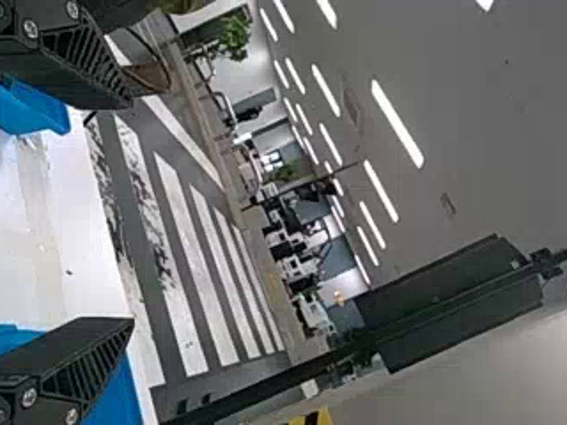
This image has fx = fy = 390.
(1) If I'm looking through this camera, how far away is point (458,227)?
1: 2115 cm
2: 968 cm
3: 443 cm
Solution: 3
(2) camera to point (521,213) distance pls
1: 1164 cm
2: 599 cm
3: 308 cm
Solution: 3
(3) What depth would a depth sensor at the camera report for point (339,406)?
1: 122 cm
2: 219 cm
Solution: 2
(4) Seen from the camera, which is farther off, point (481,342) or point (195,326)?
1: point (481,342)
2: point (195,326)
Solution: 2
(5) How far does the camera sit from point (475,374)?
1: 211 cm
2: 335 cm
3: 840 cm
4: 531 cm
Solution: 1
(6) the depth at point (495,215)?
1: 98 cm
2: 185 cm
3: 662 cm
4: 350 cm
Solution: 4
(7) Find the distance between point (521,213) and point (475,374).
1: 106 cm
2: 155 cm
3: 73 cm
Solution: 2
